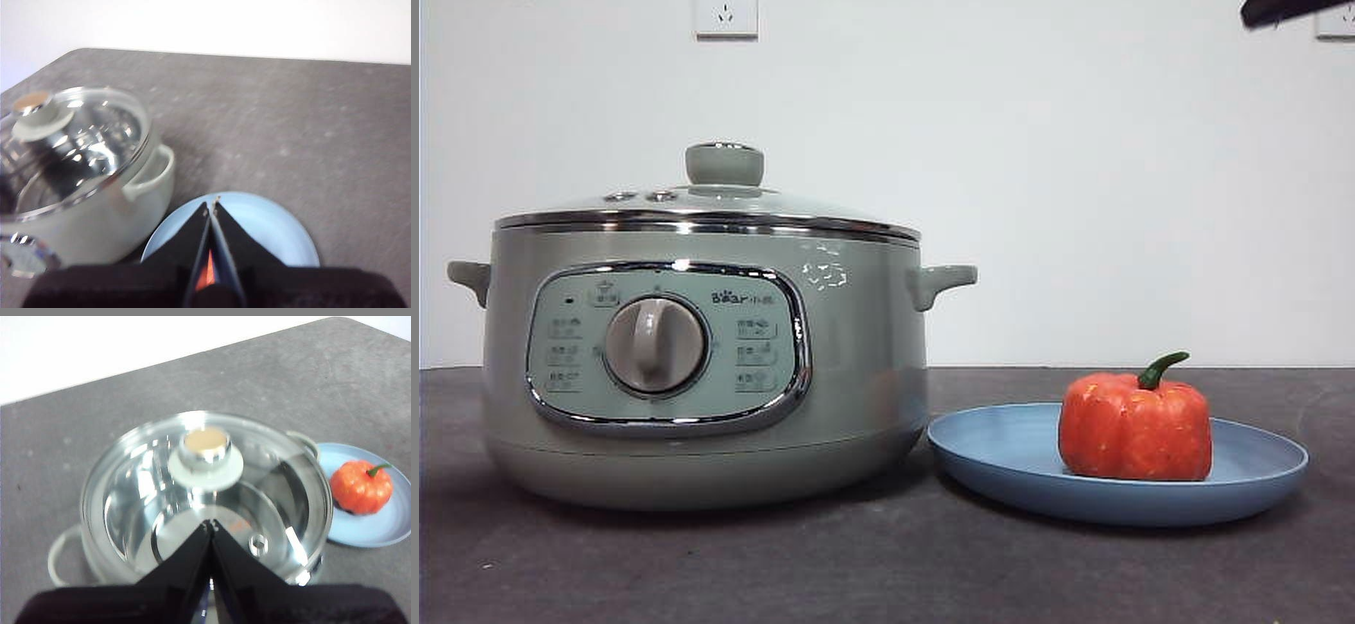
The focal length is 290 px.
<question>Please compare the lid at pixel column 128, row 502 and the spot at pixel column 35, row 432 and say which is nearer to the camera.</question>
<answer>The lid at pixel column 128, row 502</answer>
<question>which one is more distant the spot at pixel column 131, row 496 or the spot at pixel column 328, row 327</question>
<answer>The spot at pixel column 328, row 327</answer>
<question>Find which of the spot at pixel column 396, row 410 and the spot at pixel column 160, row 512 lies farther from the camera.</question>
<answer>The spot at pixel column 396, row 410</answer>
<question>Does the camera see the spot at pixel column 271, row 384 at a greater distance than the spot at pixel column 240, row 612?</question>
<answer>Yes</answer>
